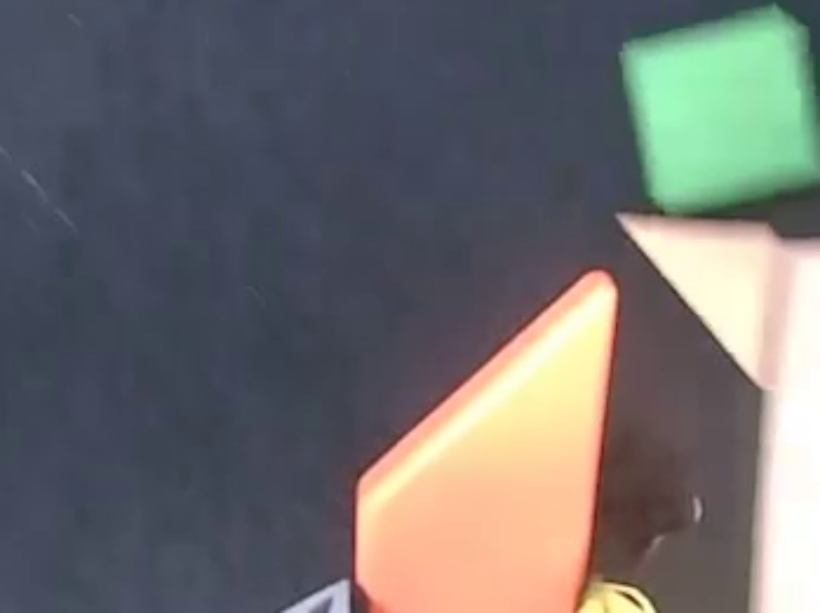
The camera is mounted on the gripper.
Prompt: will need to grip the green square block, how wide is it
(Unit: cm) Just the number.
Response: 3.8

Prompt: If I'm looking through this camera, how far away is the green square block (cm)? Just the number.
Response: 23.0

